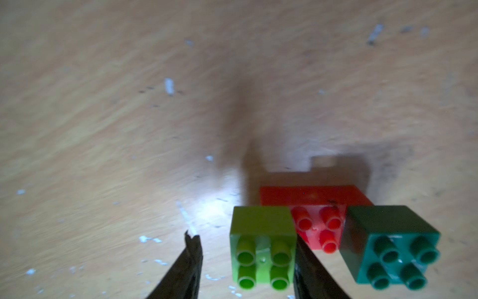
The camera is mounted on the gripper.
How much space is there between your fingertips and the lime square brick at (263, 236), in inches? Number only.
1.0

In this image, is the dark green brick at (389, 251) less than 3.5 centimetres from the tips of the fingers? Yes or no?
no

